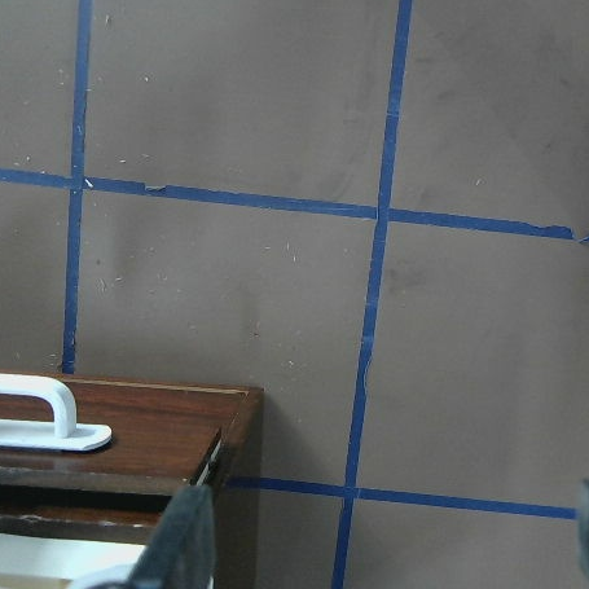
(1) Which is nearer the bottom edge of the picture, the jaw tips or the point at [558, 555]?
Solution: the point at [558, 555]
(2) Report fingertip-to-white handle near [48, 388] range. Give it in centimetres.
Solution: about 28.5 cm
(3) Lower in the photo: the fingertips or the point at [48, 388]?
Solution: the fingertips
